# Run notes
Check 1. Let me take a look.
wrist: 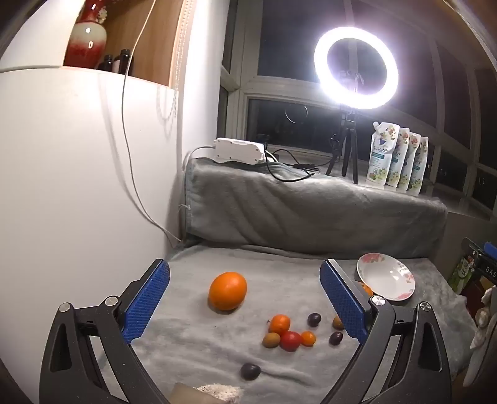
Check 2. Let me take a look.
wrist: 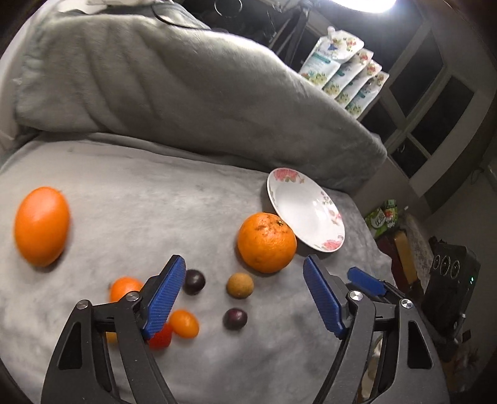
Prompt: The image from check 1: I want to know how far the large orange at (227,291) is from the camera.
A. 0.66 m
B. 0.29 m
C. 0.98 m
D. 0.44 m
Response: B. 0.29 m

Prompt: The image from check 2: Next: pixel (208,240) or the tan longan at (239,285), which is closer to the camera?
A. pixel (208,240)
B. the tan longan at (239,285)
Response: B. the tan longan at (239,285)

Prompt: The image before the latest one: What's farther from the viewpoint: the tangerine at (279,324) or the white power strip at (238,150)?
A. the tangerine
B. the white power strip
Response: B. the white power strip

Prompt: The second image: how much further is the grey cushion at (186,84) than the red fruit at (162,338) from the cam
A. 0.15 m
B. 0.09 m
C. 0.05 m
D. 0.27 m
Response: B. 0.09 m

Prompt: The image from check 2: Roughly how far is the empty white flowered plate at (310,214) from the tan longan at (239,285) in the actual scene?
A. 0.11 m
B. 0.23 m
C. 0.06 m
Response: B. 0.23 m

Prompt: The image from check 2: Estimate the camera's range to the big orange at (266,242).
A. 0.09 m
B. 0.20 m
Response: B. 0.20 m

